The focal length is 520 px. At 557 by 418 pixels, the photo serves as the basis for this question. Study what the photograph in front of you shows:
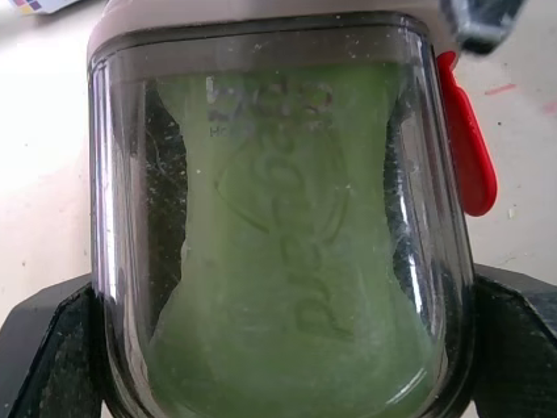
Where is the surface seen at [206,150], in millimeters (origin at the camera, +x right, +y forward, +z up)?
(-12, 84, 9)

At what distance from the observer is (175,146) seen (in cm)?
8.6

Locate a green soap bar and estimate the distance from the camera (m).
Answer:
[272, 271], 0.080 m

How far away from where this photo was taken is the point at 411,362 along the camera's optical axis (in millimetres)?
79

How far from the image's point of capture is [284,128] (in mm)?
84

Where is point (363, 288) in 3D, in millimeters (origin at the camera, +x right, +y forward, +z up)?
(13, 81, -12)

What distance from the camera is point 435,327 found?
0.083 metres

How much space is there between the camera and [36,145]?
10.32 inches

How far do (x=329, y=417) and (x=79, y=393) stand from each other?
0.039 m

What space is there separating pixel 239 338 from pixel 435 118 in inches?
1.97

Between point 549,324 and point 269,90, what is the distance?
0.053 meters

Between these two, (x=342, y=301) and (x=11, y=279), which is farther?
(x=11, y=279)

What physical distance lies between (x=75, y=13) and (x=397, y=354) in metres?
0.349

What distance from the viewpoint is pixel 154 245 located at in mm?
83

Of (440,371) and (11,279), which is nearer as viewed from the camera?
(440,371)

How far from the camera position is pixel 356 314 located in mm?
80

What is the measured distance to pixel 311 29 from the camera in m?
0.089
